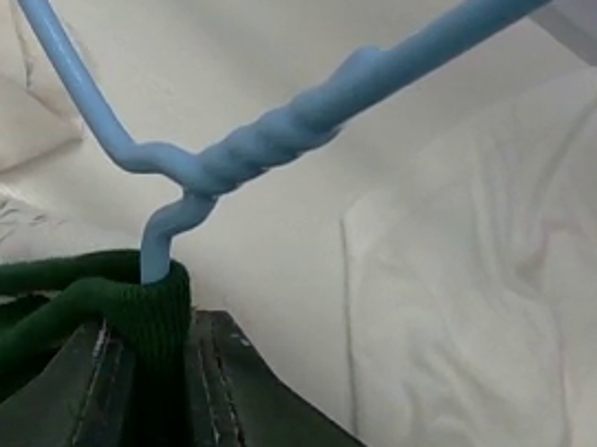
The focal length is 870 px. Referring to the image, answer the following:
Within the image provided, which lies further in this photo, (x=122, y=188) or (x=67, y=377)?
(x=122, y=188)

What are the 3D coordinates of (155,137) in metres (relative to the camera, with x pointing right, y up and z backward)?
(-0.078, 0.047, -0.470)

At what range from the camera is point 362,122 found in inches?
20.33

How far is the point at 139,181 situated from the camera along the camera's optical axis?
0.457 meters

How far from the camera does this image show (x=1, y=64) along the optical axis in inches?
17.48

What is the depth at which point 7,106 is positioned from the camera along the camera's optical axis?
43.3 centimetres

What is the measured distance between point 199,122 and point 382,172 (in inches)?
4.27

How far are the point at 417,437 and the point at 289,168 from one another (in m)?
0.157

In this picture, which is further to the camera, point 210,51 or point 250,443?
point 210,51

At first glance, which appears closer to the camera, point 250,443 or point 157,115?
point 250,443

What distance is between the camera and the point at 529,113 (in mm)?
552

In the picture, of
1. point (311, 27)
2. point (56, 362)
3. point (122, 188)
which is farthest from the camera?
point (311, 27)

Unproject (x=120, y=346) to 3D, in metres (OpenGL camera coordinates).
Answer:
(-0.025, -0.017, -0.119)

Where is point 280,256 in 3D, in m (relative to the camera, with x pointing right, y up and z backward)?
(-0.010, -0.018, -0.470)

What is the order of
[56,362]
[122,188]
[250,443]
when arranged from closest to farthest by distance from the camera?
[250,443] → [56,362] → [122,188]

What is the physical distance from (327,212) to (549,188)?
0.136m

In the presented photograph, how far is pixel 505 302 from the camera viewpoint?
49.1cm

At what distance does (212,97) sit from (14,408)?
40.8 centimetres

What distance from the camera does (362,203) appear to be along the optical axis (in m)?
0.494

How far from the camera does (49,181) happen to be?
0.442m

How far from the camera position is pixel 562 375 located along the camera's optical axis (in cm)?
48.0

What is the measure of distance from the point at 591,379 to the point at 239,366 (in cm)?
41.3

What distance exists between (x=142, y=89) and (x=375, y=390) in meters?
0.205
